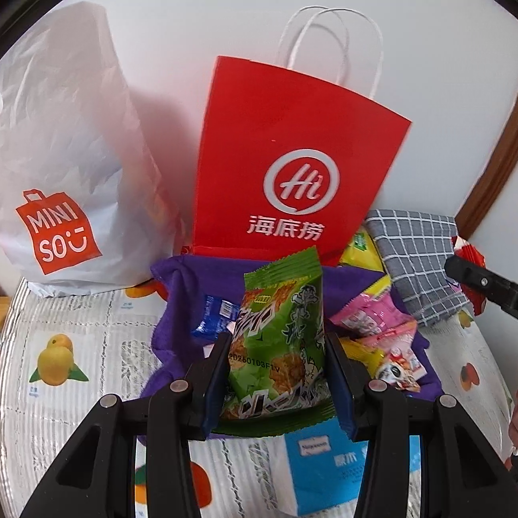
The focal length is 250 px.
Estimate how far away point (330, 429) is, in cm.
17.4
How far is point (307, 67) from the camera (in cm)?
23.7
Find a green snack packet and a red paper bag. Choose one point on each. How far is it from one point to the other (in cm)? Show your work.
Green snack packet: at (276, 355), depth ≈ 9.2 cm
Red paper bag: at (298, 153), depth ≈ 22.3 cm
Gap in the image plane ≈ 15.5 cm
Depth gap = 22.3 − 9.2 = 13.1 cm
Distance = √(gap in the image plane² + depth gap²) = √(15.5² + 13.1²) = 20.3 cm
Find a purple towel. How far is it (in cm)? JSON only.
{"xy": [189, 277], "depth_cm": 28.4}
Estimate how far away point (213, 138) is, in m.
0.193
